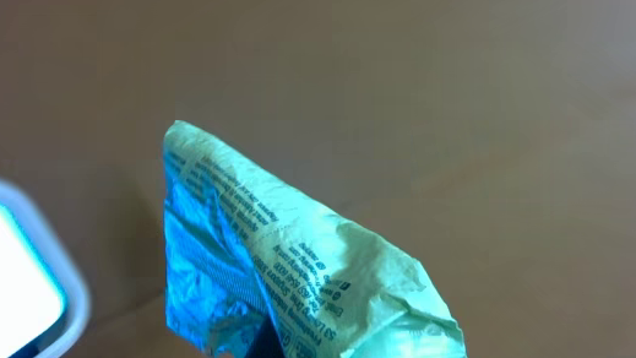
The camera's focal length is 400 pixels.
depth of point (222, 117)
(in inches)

Looks like 9.1 in.

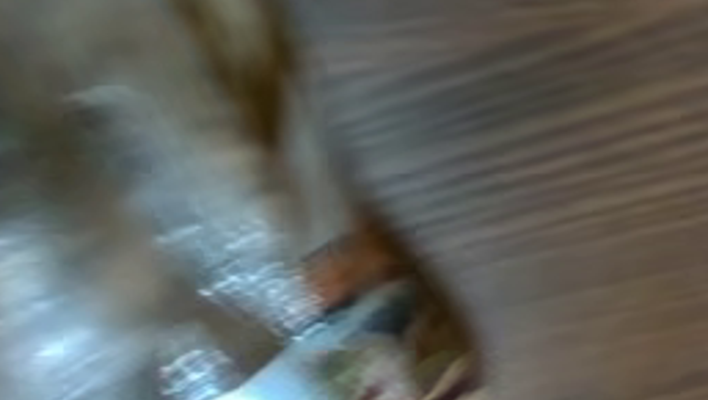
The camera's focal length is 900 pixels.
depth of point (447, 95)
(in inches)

Looks like 5.8 in.

